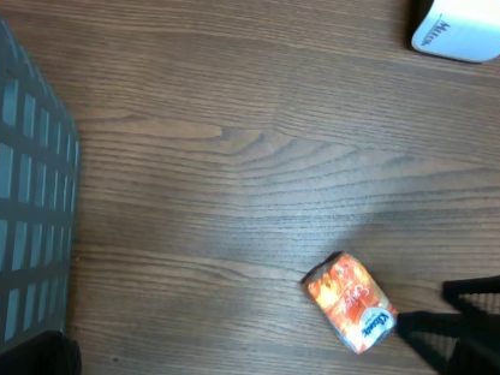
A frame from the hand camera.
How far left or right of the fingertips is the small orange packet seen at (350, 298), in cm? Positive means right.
+7.9
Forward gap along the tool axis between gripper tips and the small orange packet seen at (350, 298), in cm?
20.1
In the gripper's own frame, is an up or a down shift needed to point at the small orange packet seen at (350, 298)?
down
